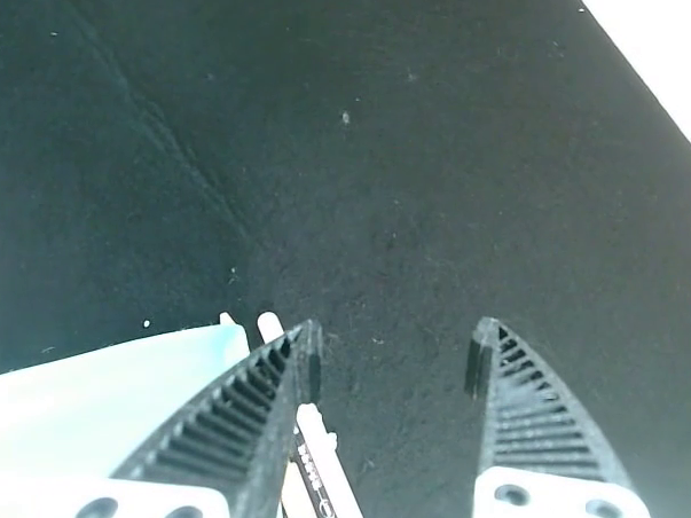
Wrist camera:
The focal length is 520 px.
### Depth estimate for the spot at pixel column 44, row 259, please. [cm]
roughly 26.7 centimeters

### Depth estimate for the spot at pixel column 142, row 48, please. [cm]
roughly 28.7 centimeters

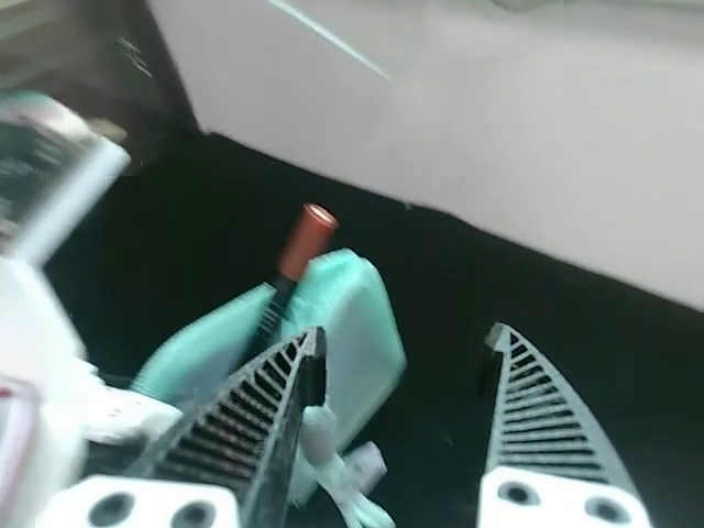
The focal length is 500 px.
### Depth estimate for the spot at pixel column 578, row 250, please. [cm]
roughly 45.7 centimeters

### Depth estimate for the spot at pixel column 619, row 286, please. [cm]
roughly 44.3 centimeters

